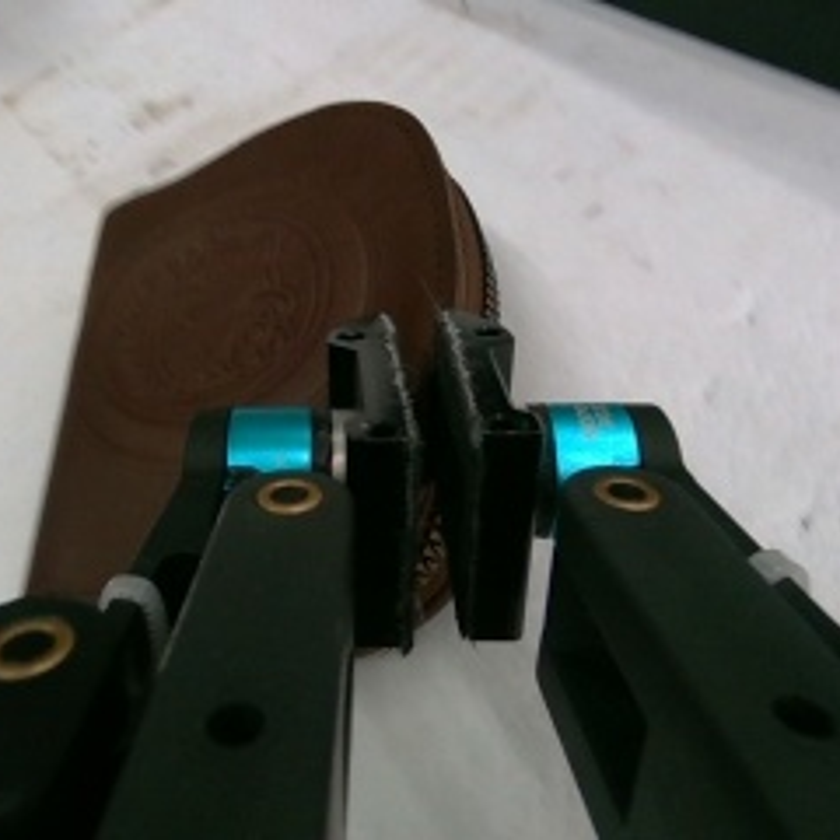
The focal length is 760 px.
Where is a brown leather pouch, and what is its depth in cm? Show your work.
Position in the image: (257, 295)
Opposite edges: (60, 428), (452, 182)
Size in pixels = sqrt((452 - 60)^2 + (428 - 182)^2) = 463 px
Real size ≈ 10.3 cm
Distance = focal length * real size / size in pixels = 760 * 10.3 / 463 = 16.9 cm
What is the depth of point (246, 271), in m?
0.17
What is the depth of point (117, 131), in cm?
24.5
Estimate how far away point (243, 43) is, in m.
0.25
